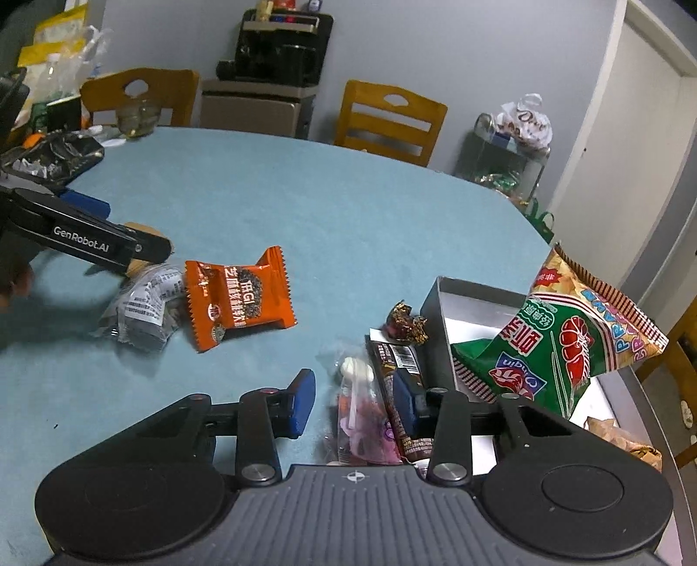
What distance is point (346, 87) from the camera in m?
1.127

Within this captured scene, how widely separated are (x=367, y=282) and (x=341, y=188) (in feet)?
0.704

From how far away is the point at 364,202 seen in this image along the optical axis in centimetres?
41.9

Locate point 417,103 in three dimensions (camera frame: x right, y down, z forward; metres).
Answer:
(0.255, -0.814, 1.151)

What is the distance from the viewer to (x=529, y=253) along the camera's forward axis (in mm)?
431

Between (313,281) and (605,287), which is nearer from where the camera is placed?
(605,287)

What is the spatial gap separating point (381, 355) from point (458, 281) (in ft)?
0.277

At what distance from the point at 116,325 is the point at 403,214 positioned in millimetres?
354

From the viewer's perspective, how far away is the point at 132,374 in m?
0.160

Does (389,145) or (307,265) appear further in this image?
(389,145)

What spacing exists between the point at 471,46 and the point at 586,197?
1.131 metres

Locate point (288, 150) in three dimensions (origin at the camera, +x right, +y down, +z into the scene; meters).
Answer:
(-0.124, -0.274, 0.545)

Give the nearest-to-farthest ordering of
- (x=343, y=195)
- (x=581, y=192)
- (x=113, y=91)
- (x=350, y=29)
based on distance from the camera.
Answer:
(x=343, y=195), (x=113, y=91), (x=350, y=29), (x=581, y=192)

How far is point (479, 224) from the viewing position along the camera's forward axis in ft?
1.515

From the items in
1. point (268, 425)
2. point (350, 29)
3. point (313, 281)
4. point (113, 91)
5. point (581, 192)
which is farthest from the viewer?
point (581, 192)

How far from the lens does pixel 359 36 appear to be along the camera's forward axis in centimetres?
108.9

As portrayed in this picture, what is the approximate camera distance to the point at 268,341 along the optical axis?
208 millimetres

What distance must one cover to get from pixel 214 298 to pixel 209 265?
2.1 centimetres

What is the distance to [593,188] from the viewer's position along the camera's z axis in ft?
4.919

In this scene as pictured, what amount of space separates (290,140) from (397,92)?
0.817 metres

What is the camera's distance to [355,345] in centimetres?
22.3

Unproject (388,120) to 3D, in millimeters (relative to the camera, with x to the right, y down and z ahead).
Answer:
(136, -749, 1207)

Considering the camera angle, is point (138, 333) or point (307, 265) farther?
point (307, 265)
